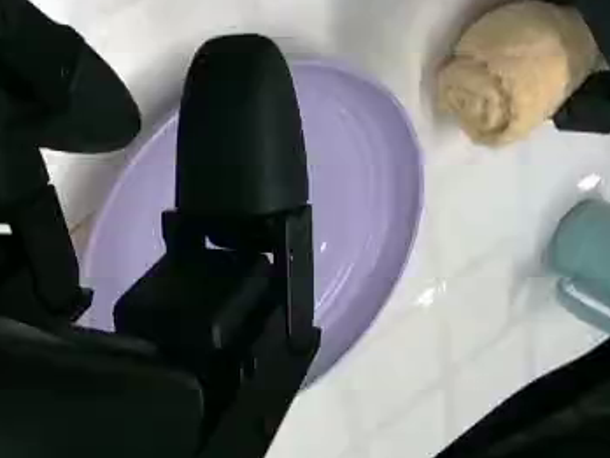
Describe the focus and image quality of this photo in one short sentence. The image is somewhat blurry and low in detail, with bright glare spots on the white surface.
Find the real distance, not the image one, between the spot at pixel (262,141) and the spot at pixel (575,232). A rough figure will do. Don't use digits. Four hundred sixty-six millimetres.
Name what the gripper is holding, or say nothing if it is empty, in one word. Nothing
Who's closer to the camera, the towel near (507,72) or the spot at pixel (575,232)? The towel near (507,72).
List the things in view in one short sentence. In view are black robot gripper parts, a purple plate, a rolled tan cloth and a blue-green cup-like object on a white tiled surface.
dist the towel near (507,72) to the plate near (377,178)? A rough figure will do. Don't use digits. Eighty-four millimetres.
